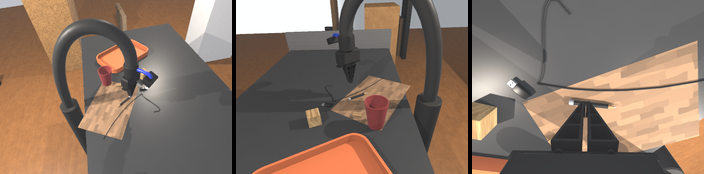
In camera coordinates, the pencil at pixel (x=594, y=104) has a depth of 22.6 centimeters.
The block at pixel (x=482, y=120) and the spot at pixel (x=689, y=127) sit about 39.5 centimeters from each other.
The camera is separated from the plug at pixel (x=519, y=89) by 21.0 centimeters.
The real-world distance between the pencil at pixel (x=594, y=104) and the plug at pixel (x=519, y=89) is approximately 13.4 centimeters.
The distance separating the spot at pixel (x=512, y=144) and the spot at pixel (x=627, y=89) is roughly 27.4 centimeters.
